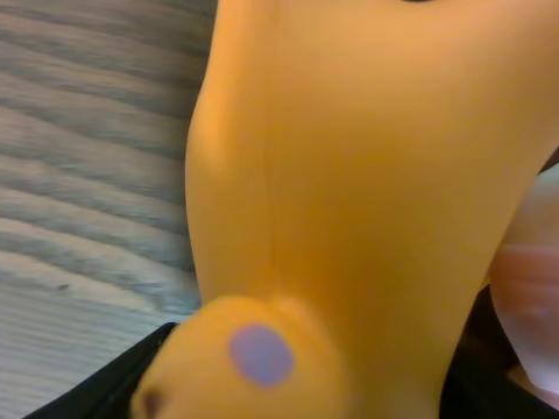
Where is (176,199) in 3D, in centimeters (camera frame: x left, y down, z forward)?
(3.0, -0.3, 11.3)

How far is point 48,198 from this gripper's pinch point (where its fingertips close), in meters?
0.085

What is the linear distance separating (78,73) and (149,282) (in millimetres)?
64

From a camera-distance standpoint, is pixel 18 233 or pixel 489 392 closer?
pixel 489 392

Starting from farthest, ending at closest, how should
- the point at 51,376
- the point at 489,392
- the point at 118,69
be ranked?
1. the point at 51,376
2. the point at 118,69
3. the point at 489,392

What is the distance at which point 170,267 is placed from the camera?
0.388ft

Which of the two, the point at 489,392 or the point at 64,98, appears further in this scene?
the point at 64,98

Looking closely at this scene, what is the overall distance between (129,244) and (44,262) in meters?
0.029

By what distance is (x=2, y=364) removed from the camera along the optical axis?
5.20 inches

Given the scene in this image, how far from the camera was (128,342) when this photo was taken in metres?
0.126

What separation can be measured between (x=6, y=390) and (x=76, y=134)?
9.5 centimetres

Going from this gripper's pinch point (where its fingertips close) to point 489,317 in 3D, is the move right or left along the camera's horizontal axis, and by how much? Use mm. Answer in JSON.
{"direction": "right", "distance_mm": 61}

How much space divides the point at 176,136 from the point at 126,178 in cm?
2.0

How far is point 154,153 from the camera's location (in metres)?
0.110

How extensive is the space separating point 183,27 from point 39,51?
0.136ft

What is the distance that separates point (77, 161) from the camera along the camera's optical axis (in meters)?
0.113

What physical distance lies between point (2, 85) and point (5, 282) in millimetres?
61

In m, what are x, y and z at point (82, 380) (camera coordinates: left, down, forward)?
(0.067, 0.058, 0.131)

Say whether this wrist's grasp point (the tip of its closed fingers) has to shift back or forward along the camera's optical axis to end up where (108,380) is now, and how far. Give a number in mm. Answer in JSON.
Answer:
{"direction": "back", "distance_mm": 27}

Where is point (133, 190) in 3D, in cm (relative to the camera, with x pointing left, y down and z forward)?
(4.3, -0.6, 11.3)

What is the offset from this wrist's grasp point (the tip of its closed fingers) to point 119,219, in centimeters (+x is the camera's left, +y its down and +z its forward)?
(5.1, -3.1, 2.1)

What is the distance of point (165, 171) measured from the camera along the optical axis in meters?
0.111

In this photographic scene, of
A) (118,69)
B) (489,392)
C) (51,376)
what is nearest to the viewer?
(489,392)

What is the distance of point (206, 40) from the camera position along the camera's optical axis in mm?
102

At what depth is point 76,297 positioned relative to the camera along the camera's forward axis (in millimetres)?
124

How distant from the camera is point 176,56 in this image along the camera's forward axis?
0.103 m

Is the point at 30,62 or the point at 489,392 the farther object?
the point at 30,62
